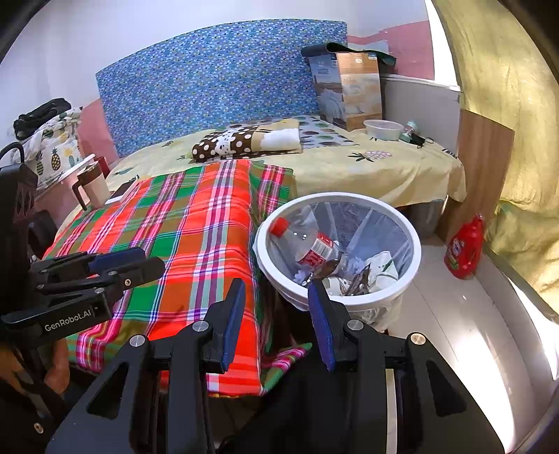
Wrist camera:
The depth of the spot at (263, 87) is 126.3 cm.
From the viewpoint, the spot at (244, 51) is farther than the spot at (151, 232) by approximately 72.1 cm.
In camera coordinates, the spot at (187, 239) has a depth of 32.8 cm.
